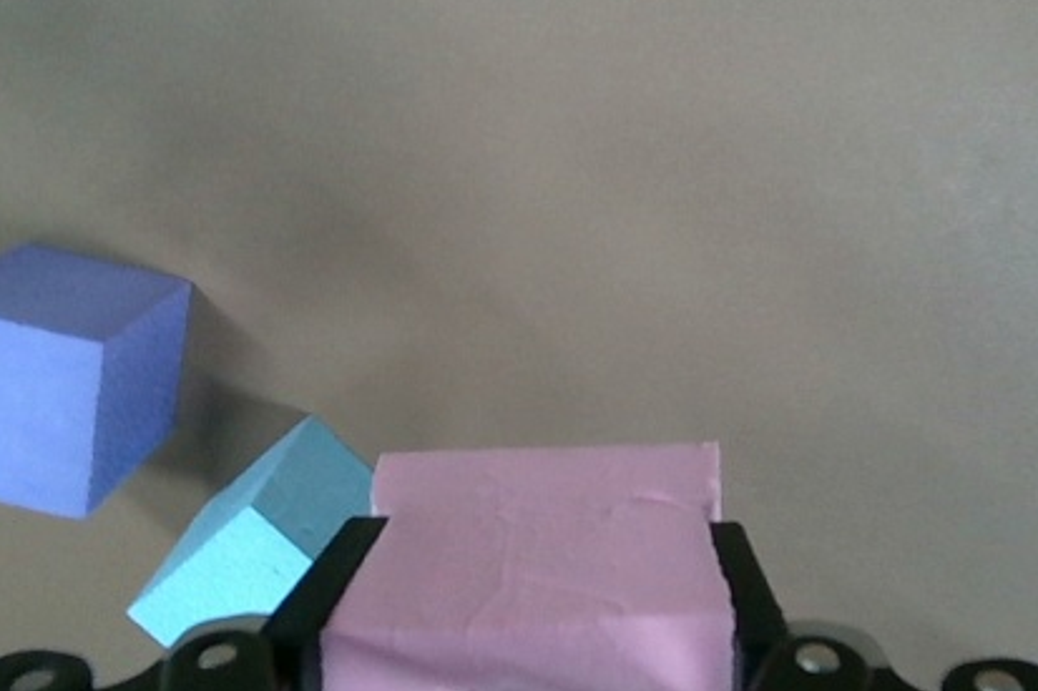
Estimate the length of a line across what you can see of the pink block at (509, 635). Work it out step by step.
Real size: about 5.3 cm
Edge pixels: (325, 635), (732, 635)
Size in the image = 732 - 325 = 407 px
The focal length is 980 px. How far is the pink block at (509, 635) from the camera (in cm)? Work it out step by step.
Distance from the camera = focal length * real size / size in the image = 980 * 5.3 / 407 = 12.8 cm
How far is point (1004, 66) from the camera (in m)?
0.312
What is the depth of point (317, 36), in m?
0.315
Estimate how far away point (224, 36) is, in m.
0.316
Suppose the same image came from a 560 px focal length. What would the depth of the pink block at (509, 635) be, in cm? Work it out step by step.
Distance from the camera = focal length * real size / size in the image = 560 * 5.3 / 407 = 7.3 cm
